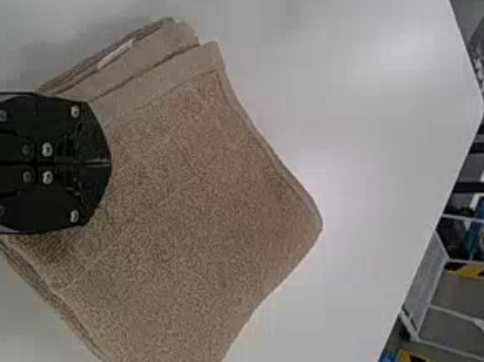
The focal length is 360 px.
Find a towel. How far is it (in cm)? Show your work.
Location: (198, 205)
Edge pixels: (49, 301), (245, 114)
Size in pixels = √((245 − 49)² + (301 − 114)²) = 271 px
True size ≈ 16.6 cm
Distance from the camera = focal length × true size ÷ size in pixels = 360 × 16.6 ÷ 271 = 22.1 cm
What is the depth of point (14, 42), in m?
0.20
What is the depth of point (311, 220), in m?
0.27
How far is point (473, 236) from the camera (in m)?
2.21
